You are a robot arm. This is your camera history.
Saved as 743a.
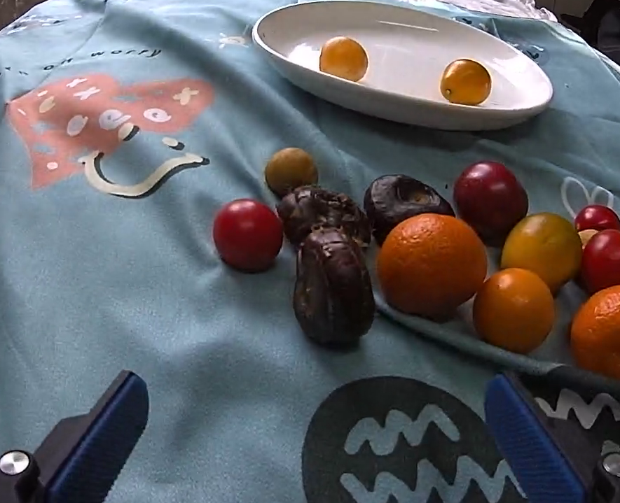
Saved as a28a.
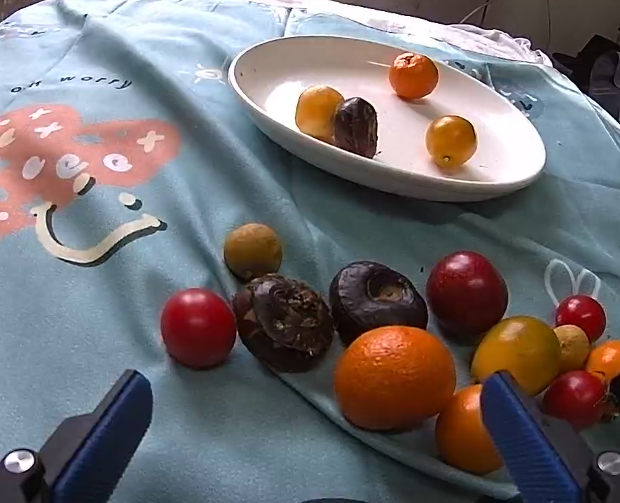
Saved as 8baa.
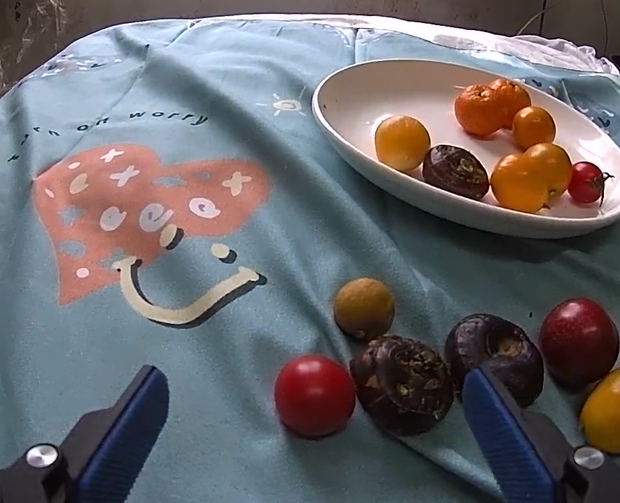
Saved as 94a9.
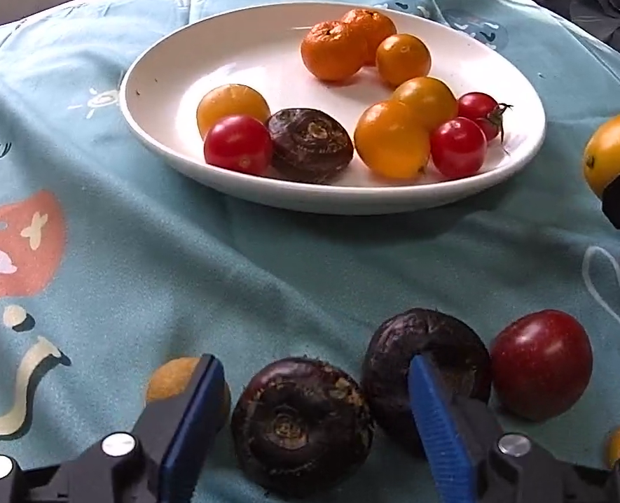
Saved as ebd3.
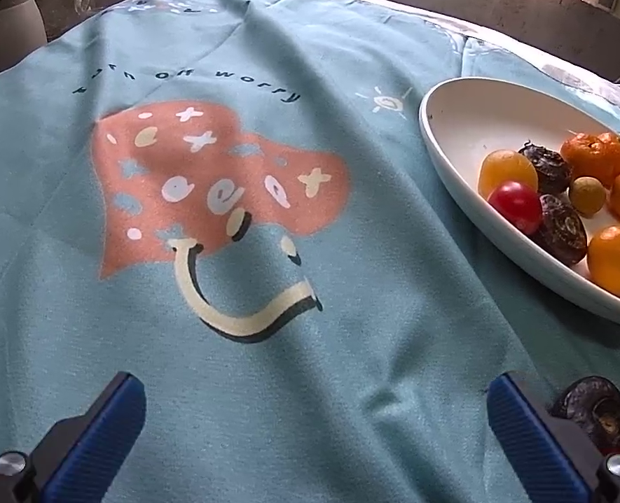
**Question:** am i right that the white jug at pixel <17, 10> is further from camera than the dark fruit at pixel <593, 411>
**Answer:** yep

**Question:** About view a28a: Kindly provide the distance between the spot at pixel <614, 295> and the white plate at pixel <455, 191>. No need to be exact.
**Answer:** 5 inches

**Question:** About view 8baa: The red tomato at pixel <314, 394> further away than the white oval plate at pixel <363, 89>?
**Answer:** nope

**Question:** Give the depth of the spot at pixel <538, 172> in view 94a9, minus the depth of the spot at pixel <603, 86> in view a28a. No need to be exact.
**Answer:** -29 inches

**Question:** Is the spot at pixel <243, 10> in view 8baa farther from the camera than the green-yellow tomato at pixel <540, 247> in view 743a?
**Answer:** yep

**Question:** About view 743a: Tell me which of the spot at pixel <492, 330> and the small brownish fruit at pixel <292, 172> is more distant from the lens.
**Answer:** the small brownish fruit at pixel <292, 172>

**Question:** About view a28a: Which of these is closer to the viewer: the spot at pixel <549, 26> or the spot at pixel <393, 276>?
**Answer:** the spot at pixel <393, 276>

